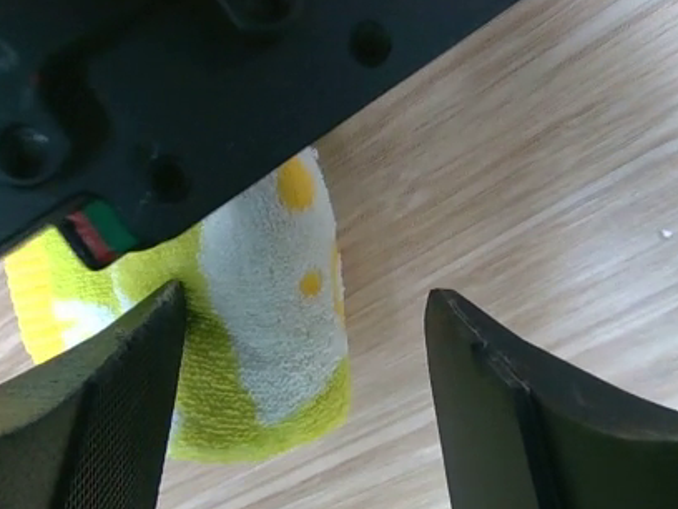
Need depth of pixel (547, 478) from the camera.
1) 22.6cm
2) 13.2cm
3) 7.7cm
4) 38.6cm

3

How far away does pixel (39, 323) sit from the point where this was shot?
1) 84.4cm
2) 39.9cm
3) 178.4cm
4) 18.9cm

4

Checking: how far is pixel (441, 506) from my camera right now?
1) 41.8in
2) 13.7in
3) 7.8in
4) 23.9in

3

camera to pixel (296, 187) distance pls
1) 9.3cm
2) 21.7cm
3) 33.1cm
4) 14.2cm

4

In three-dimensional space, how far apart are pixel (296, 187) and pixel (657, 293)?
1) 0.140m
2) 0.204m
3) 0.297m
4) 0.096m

4

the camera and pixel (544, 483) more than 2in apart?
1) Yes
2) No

1

